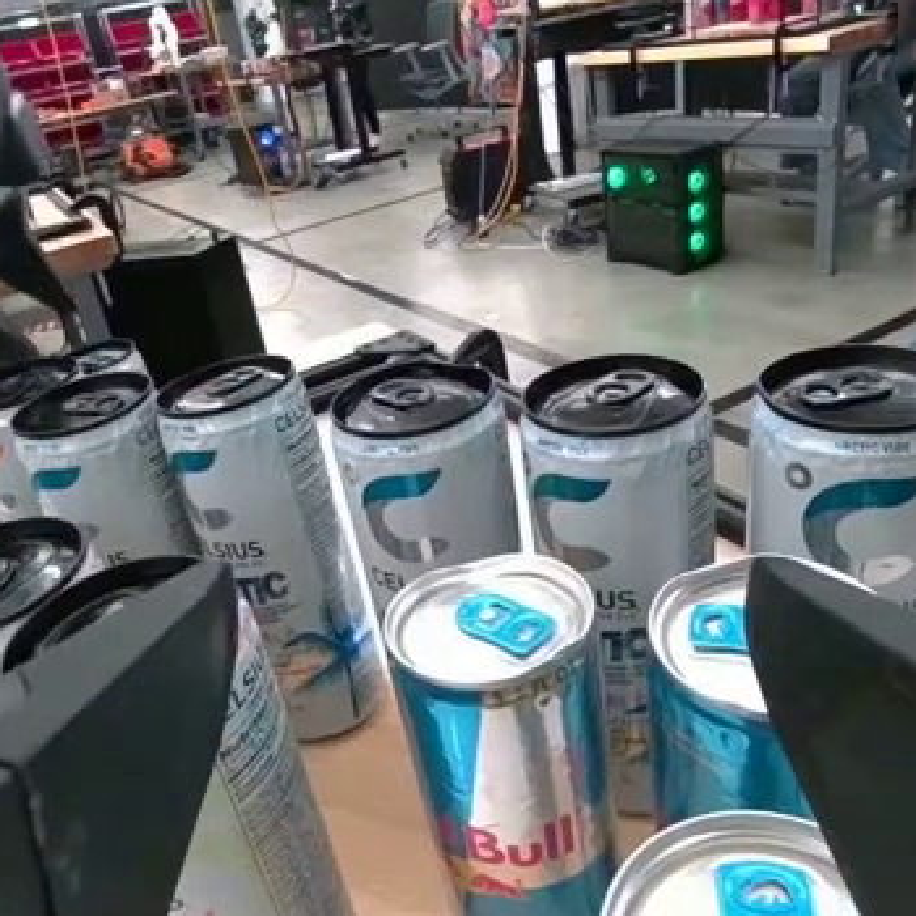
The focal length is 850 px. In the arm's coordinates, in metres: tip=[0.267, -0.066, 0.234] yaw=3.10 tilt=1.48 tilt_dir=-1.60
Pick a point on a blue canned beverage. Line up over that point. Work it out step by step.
Blue canned beverage: pixel (734, 875)
Spot straight below the gripper: (528, 782)
Error right in the picture ≈ 0.030 m
Error up in the picture ≈ 0.003 m
Picture right, in the arm's axes = (cos(yaw), sin(yaw)) = (cos(3.10), sin(3.10)) = (-0.999, 0.042)
Picture up, in the arm's axes = (-sin(yaw), cos(yaw)) = (-0.042, -0.999)
Move = error right × picture right + error up × picture up = 0.030 × (-0.999, 0.042) + 0.003 × (-0.042, -0.999) = (-0.030, -0.002) m
Target = tip + move = (0.267, -0.066) + (-0.030, -0.002) = (0.237, -0.068) m
Distance to move = √((-0.030)² + (-0.002)²) = 0.030 m
Lined up before moving (within 0.02 m)? 0.030 ≥ 0.02, so no
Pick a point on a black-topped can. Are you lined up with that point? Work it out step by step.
Black-topped can: pixel (867, 417)
Spot straight below the gripper: (528, 782)
Error right in the picture ≈ 0.098 m
Error up in the picture ≈ 0.104 m
Picture right, in the arm's axes = (cos(yaw), sin(yaw)) = (cos(3.10), sin(3.10)) = (-0.999, 0.042)
Picture up, in the arm's axes = (-sin(yaw), cos(yaw)) = (-0.042, -0.999)
Move = error right × picture right + error up × picture up = 0.098 × (-0.999, 0.042) + 0.104 × (-0.042, -0.999) = (-0.102, -0.100) m
Target = tip + move = (0.267, -0.066) + (-0.102, -0.100) = (0.165, -0.166) m
Distance to move = √((-0.102)² + (-0.100)²) = 0.143 m
Lined up (within 0.02 m)? 0.143 ≥ 0.02, so no
